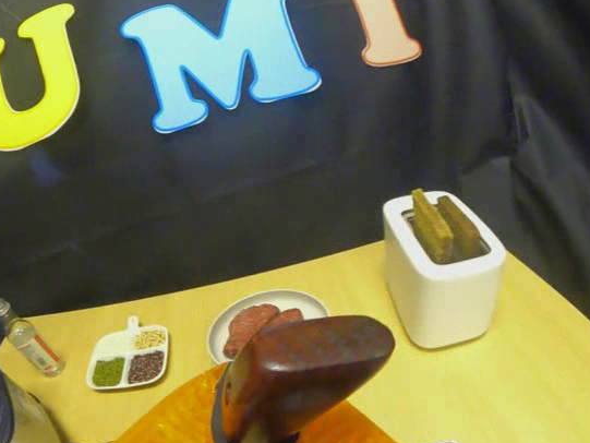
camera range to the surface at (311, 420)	7.7 cm
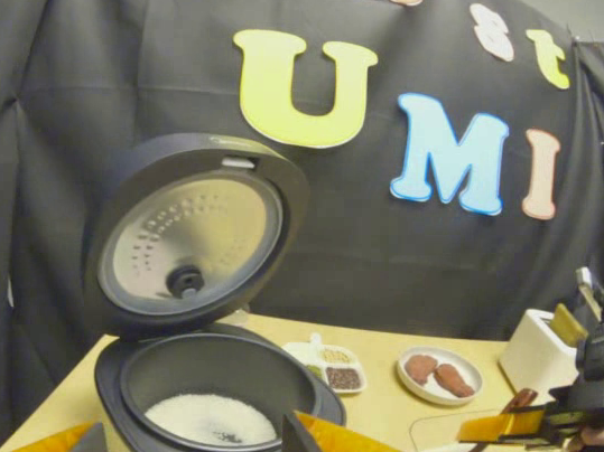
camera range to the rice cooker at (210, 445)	24.8 cm
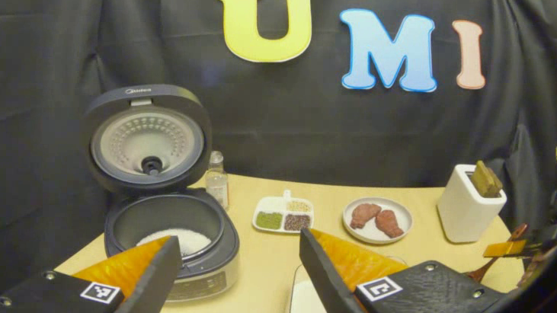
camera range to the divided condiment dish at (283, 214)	70.9 cm
